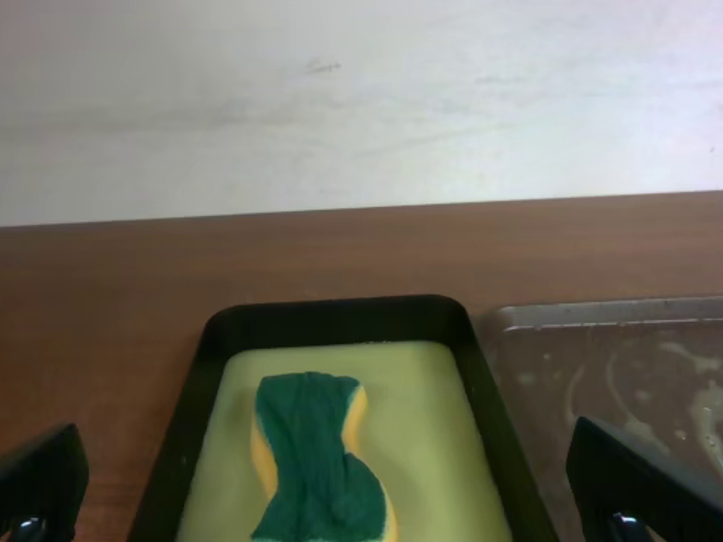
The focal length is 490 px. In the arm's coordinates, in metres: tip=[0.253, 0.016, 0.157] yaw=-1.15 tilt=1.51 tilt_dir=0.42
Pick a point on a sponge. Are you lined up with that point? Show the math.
Sponge: at (331, 508)
Where the gripper would land if lowered straight down: below the image
Error right in the image ≈ -0.008 m
Error up in the image ≈ 0.080 m
Image right, in the arm's axes = (cos(yaw), sin(yaw)) = (cos(-1.15), sin(-1.15)) = (0.408, -0.913)
Image up, in the arm's axes = (-sin(yaw), cos(yaw)) = (0.913, 0.408)
Move = error right × image right + error up × image up = -0.008 × (0.408, -0.913) + 0.080 × (0.913, 0.408) = (0.070, 0.040) m
Target = tip + move = (0.253, 0.016) + (0.070, 0.040) = (0.323, 0.056) m
Length of the move = √(0.070² + 0.040²) = 0.081 m
Lined up (within 0.02 m)? 0.081 ≥ 0.02, so no
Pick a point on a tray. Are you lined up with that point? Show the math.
Tray: at (405, 317)
Where the gripper would land if lowered straight down: below the image
Error right in the image ≈ 0.048 m
Error up in the image ≈ 0.242 m
Image right, in the arm's axes = (cos(yaw), sin(yaw)) = (cos(-1.15), sin(-1.15)) = (0.408, -0.913)
Image up, in the arm's axes = (-sin(yaw), cos(yaw)) = (0.913, 0.408)
Move = error right × image right + error up × image up = 0.048 × (0.408, -0.913) + 0.242 × (0.913, 0.408) = (0.241, 0.055) m
Target = tip + move = (0.253, 0.016) + (0.241, 0.055) = (0.494, 0.071) m
Length of the move = √(0.241² + 0.055²) = 0.247 m
Lined up (within 0.02 m)? 0.247 ≥ 0.02, so no
